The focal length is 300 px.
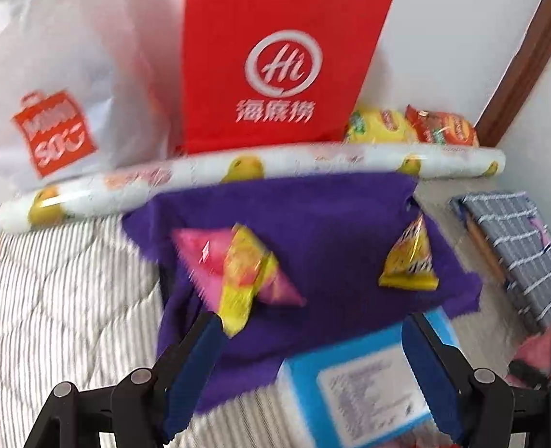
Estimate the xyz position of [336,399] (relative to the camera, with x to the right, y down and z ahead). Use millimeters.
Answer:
(41, 125, 183)

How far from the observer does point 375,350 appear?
210mm

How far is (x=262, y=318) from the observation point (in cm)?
27.5

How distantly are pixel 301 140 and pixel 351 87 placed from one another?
0.331 ft

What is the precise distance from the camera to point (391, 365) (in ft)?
0.66

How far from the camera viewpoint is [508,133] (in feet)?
1.84

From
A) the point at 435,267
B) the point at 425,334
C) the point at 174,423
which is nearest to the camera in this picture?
the point at 174,423

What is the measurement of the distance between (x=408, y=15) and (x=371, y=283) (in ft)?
1.44

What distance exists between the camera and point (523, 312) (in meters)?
0.30

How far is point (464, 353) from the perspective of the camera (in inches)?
10.68

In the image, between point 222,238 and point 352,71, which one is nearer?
point 222,238

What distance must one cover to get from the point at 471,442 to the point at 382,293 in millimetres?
277

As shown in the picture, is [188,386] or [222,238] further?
[222,238]

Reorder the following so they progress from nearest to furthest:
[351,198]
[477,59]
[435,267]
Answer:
[435,267]
[351,198]
[477,59]

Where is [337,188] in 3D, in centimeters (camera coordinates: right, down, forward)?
(8.0, -4.7, 37.9)

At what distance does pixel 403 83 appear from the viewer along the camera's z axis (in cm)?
48.9

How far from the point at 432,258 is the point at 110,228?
1.306 ft

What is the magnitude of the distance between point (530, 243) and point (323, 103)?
42.8cm

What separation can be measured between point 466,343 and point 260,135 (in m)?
0.37

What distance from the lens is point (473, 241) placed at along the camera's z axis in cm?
39.0

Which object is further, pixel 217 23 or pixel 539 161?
pixel 539 161

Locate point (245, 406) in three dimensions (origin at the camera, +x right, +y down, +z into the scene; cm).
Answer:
(-3.1, 15.7, 22.4)

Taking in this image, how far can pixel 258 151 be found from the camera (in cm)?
34.5
